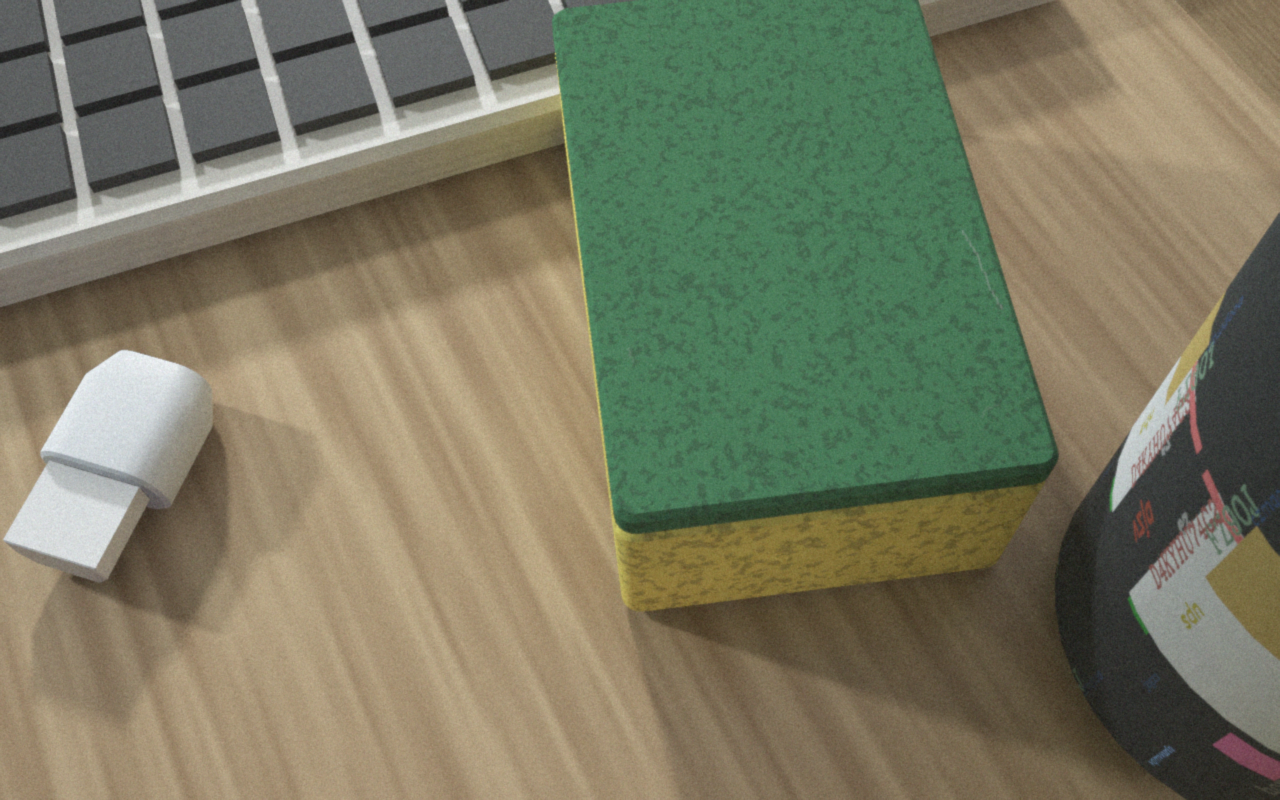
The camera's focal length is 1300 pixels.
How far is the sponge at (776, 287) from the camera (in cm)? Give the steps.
Actual size ~ 6.3 cm
Opposite edges: (586, 312), (998, 260)
Size in pixels = sqrt((998 - 586)**2 + (312 - 260)**2) = 415 px
Distance = focal length * actual size / size in pixels = 1300 * 6.3 / 415 = 19.7 cm
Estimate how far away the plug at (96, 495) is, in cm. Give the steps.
Actual size ~ 3.8 cm
Opposite edges: (58, 569), (167, 361)
Size in pixels = sqrt((167 - 58)**2 + (569 - 361)**2) = 235 px
Distance = focal length * actual size / size in pixels = 1300 * 3.8 / 235 = 21.0 cm
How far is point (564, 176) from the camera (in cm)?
25.6
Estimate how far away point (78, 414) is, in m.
0.217
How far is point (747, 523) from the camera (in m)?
0.185
